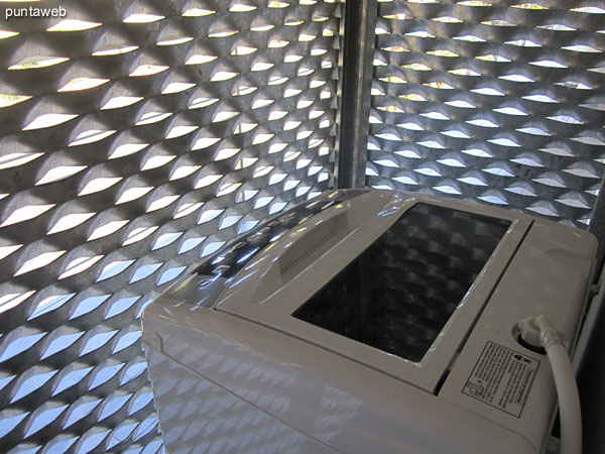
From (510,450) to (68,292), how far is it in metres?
1.16

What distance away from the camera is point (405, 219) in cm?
151

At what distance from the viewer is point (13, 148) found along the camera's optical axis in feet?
3.90

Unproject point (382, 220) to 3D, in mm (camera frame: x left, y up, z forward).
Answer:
(-228, 19, 1476)

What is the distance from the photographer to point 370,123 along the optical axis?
2312mm

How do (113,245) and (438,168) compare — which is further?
(438,168)

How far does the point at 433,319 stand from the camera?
3.58 ft

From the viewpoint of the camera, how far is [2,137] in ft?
3.80

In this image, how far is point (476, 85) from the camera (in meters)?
2.01

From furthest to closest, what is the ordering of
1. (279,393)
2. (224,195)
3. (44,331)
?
(224,195) → (44,331) → (279,393)

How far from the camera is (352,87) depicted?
2289mm

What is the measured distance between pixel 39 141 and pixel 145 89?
1.11 ft

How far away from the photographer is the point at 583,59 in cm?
178

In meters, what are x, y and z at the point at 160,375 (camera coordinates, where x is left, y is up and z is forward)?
(0.33, -0.35, 1.21)

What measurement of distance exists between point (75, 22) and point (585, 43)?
5.26 feet

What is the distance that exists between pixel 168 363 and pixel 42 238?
472 mm

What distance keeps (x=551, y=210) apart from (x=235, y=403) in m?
1.54

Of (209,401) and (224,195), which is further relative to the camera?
(224,195)

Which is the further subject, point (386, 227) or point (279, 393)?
point (386, 227)

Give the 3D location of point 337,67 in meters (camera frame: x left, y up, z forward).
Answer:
(-0.15, 0.70, 2.26)

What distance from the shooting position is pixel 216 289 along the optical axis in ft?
3.92

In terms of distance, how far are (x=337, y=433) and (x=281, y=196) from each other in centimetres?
134

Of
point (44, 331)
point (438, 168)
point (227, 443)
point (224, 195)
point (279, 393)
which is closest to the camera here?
point (279, 393)
